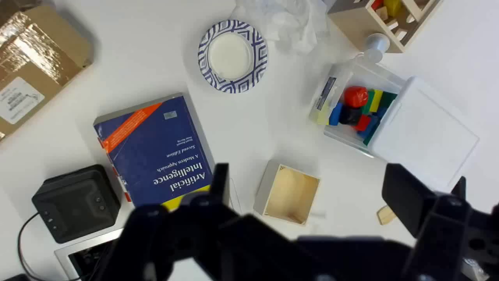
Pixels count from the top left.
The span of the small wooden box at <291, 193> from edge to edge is 0.15 m.
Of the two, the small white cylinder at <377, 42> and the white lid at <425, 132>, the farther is the white lid.
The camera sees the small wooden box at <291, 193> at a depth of 0.80 m.
